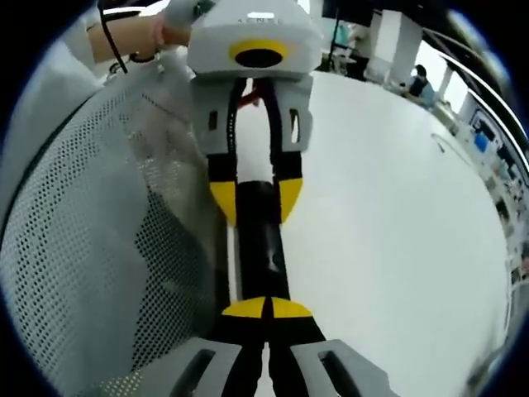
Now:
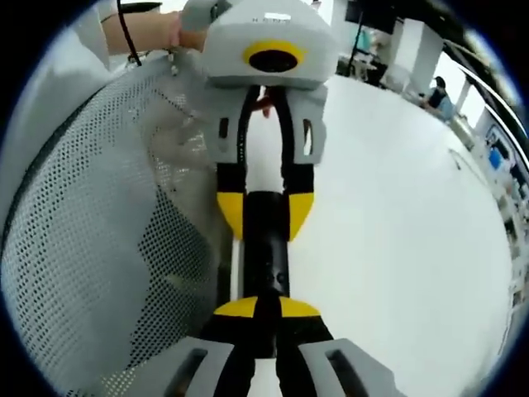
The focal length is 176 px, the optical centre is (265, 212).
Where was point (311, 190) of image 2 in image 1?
[299, 176]
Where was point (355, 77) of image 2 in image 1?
[335, 71]
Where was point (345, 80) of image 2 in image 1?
[325, 75]
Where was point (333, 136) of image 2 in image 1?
[316, 128]
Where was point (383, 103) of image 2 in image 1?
[364, 95]
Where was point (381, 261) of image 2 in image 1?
[373, 243]
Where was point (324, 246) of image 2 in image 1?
[316, 232]
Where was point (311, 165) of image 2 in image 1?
[298, 152]
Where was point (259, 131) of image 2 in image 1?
[245, 130]
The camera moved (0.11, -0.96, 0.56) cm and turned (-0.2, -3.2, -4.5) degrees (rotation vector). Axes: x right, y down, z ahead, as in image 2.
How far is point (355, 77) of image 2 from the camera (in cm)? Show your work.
Same point in image 1: (335, 71)
Lens distortion: too large to triangulate
Depth by eye ~ 138.2 cm
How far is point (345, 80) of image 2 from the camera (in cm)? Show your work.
Same point in image 1: (325, 75)
Lens distortion: too large to triangulate
Depth by eye ~ 46.2 cm
